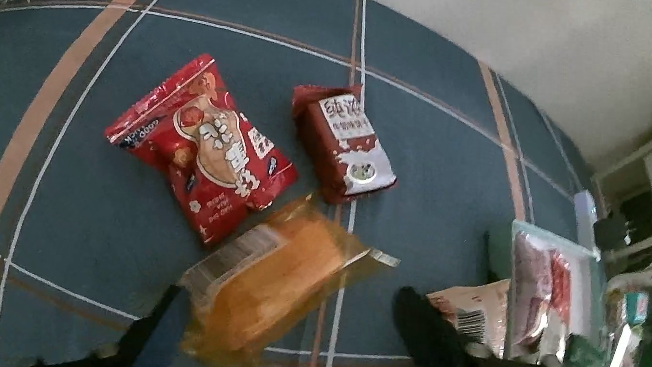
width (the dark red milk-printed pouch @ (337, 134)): 4.5 cm
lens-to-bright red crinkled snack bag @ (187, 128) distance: 13.2 cm
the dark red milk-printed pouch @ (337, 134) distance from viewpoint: 17.2 cm
